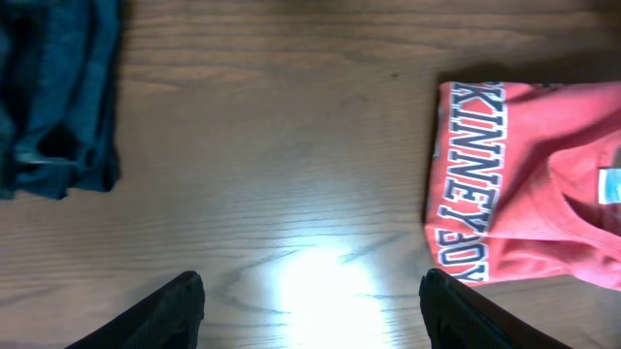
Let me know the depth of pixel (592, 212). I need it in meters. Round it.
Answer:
About 0.29 meters.
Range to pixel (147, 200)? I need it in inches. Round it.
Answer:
Approximately 13 inches.
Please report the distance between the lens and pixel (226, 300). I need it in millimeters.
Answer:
Somewhere near 338 millimeters.
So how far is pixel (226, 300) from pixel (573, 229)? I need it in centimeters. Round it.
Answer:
Straight line: 33 centimeters.
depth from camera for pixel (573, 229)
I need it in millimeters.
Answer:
About 254 millimeters.
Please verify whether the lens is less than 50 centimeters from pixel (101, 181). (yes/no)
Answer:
yes
